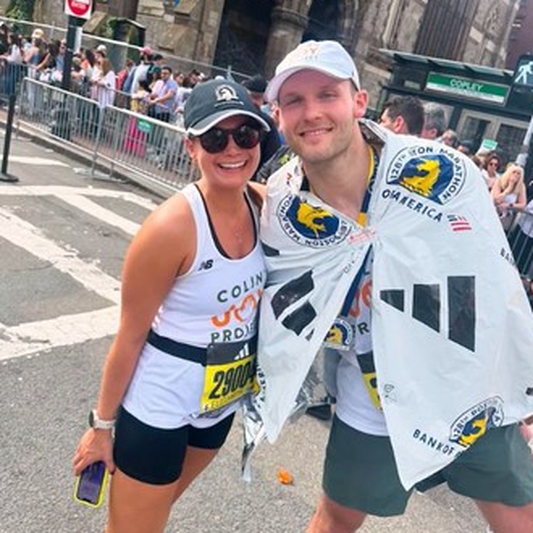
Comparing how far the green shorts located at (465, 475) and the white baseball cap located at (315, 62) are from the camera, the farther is the green shorts.
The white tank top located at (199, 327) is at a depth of 1.45 meters.
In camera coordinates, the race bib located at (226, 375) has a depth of 1.51 meters.
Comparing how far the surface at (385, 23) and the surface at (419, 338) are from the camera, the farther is the surface at (385, 23).
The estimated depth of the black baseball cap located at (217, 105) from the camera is 1.38 meters.
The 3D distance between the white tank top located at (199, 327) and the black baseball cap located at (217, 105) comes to 0.45 meters.
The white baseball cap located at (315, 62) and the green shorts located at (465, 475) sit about 0.96 meters from each other.
